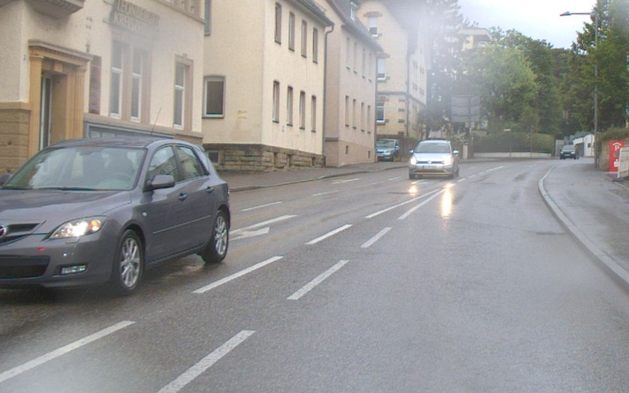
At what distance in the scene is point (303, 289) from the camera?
32.3 ft

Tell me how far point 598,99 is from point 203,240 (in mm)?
51691

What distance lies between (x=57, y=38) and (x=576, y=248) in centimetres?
1397

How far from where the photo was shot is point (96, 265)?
29.9 ft

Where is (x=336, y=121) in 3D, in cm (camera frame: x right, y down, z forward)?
(116, -370, 5224)

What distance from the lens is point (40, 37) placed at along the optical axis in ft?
74.2

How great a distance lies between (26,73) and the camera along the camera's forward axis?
72.5 ft

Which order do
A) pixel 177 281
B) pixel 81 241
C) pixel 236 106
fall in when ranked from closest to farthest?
pixel 81 241 < pixel 177 281 < pixel 236 106

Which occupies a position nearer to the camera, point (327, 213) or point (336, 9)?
point (327, 213)

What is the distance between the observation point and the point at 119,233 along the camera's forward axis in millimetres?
9373

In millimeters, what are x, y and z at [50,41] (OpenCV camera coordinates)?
(-5974, -3367, 23080)

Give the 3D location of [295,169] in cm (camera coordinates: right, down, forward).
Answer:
(-82, -114, 4370)

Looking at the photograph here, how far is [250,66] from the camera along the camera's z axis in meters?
39.2

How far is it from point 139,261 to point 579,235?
7981mm

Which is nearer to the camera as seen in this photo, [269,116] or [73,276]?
[73,276]

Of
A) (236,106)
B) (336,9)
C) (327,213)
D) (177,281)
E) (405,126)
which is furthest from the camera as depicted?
(405,126)

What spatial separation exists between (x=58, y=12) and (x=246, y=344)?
1689cm

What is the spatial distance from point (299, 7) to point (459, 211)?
24671mm

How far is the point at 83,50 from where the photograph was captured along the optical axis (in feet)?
80.7

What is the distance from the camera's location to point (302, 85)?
147 ft

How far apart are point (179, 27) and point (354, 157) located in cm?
2598

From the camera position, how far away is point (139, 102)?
2858 centimetres

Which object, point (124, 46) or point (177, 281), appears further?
point (124, 46)
